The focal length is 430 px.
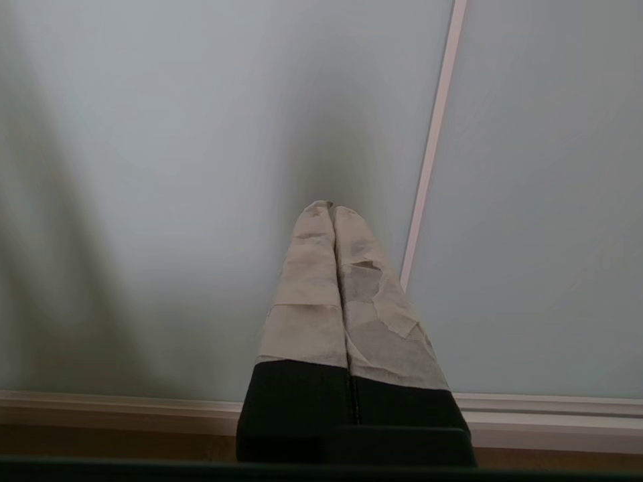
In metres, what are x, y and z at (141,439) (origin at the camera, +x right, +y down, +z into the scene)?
(-0.344, 0.380, 0.792)

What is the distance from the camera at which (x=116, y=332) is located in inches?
26.67

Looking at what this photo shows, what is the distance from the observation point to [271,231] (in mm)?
572

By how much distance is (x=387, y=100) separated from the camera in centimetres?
47.7

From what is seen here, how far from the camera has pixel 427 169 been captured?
523 millimetres

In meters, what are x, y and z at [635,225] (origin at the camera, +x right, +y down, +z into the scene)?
(0.398, -0.020, 0.576)

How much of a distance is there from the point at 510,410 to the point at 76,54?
86.5 cm

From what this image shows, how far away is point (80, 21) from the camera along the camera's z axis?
42.3 cm

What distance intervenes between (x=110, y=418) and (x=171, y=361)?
8.13 inches

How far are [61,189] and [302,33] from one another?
36.0 centimetres

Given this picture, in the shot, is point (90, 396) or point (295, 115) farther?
point (90, 396)

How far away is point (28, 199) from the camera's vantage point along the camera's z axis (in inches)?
21.13

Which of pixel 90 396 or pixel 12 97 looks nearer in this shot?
pixel 12 97

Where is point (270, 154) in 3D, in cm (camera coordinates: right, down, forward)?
(-6.2, -10.2, 51.1)

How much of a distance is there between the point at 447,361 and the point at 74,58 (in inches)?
26.53

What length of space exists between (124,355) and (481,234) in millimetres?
596

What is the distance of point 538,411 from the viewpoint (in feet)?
2.635

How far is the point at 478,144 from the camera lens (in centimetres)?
50.7

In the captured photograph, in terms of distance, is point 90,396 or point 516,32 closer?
point 516,32

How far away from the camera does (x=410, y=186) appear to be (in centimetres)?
53.7

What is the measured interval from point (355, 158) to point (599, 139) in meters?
0.274
